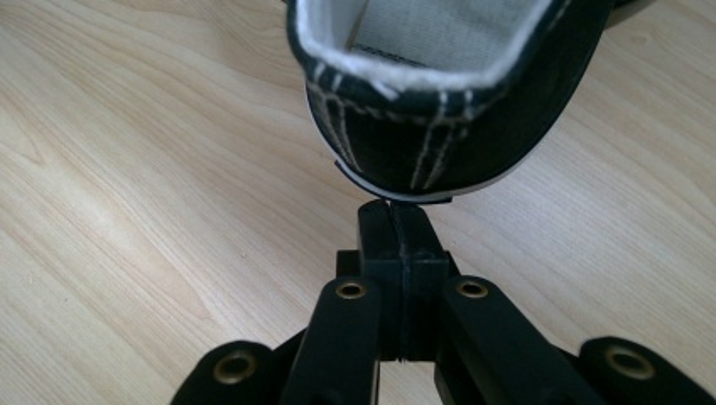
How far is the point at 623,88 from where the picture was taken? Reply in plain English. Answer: The point at 623,88 has a depth from the camera of 22.5 centimeters.
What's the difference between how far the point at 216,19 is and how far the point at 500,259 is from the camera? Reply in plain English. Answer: The point at 216,19 sits deeper in the scene than the point at 500,259, by 3.4 centimeters.
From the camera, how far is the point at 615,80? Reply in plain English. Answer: The point at 615,80 sits 22.6 centimeters from the camera.
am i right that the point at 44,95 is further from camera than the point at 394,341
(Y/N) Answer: Y.
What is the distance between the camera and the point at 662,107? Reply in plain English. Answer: The point at 662,107 lies at roughly 22.1 centimeters from the camera.
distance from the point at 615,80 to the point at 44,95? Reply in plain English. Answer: The real-world distance between the point at 615,80 and the point at 44,95 is approximately 35.8 centimeters.
